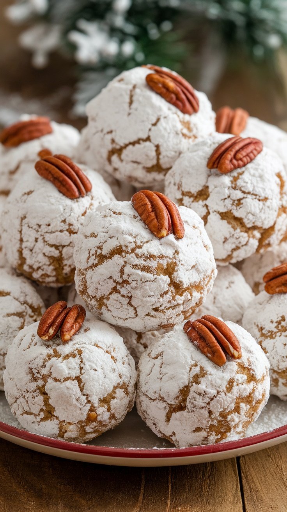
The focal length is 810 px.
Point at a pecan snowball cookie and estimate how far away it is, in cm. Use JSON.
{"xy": [143, 262], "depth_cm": 28.3}
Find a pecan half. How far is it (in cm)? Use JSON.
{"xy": [213, 338], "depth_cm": 27.8}
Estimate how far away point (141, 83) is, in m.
0.341
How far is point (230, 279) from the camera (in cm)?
33.4
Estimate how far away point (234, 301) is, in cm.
32.8
